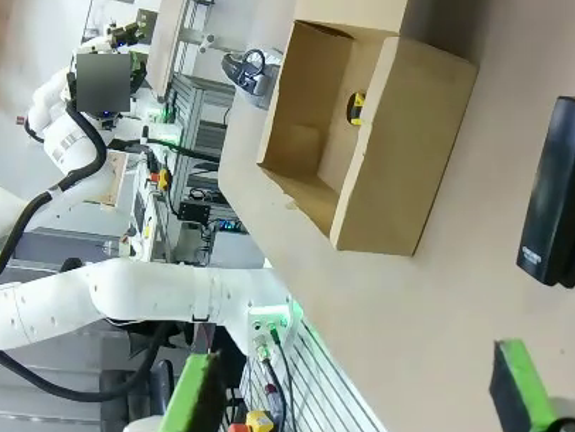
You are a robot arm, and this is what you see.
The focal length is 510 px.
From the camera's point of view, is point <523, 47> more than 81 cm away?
No
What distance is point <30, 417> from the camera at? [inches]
Along the camera's viewing axis, point <30, 417> is 119.6 in out.
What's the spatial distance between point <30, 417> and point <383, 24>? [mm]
A string stretched from point <30, 417> to point <383, 24> would measure 3581 mm.
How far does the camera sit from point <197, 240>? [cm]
Point <197, 240> lies at roughly 268.7 cm from the camera.
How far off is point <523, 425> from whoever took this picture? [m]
Point <523, 425> sits 0.103 m from the camera.
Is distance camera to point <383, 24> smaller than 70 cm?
Yes
